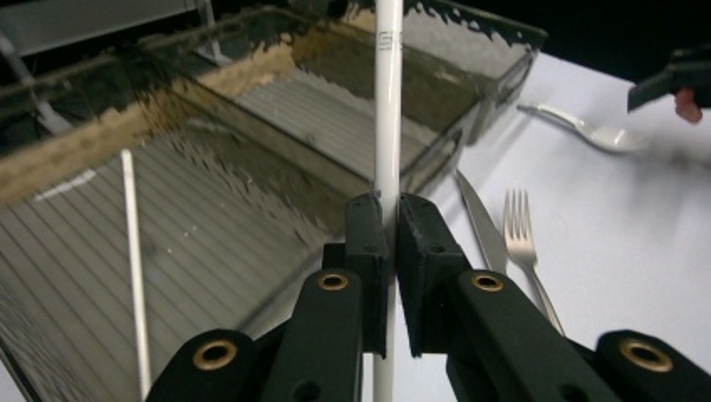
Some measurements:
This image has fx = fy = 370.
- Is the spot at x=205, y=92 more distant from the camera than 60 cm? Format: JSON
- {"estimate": false}
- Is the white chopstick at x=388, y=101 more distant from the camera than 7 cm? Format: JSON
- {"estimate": true}
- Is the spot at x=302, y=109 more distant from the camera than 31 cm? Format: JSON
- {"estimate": true}
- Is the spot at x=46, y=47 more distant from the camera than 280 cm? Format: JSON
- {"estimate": false}
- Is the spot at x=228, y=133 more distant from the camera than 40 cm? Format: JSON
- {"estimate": false}
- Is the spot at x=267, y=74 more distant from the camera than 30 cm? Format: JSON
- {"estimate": true}
